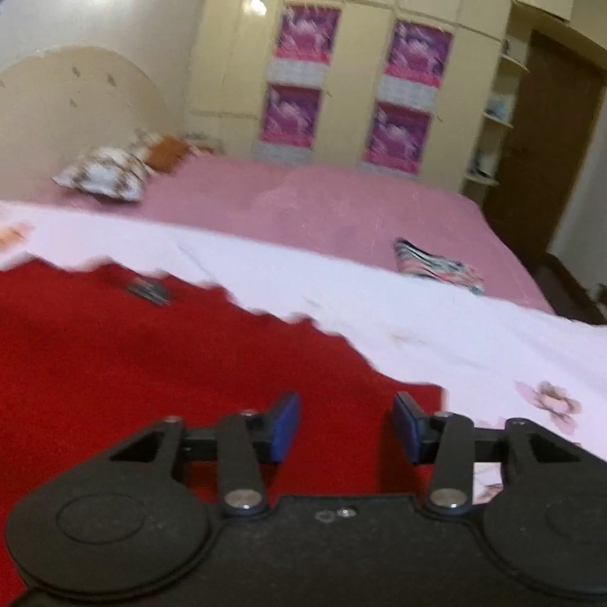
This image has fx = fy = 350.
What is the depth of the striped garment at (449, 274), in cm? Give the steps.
Actual size ≈ 27.1 cm
Edge pixels: (395, 252), (483, 289)
Size in pixels = √((483 − 395)² + (289 − 252)²) = 95 px
Depth = focal length × actual size / size in pixels = 350 × 27.1 / 95 = 99.8 cm
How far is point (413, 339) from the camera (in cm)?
29.1
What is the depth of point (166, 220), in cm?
100.0
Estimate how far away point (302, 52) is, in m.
1.810
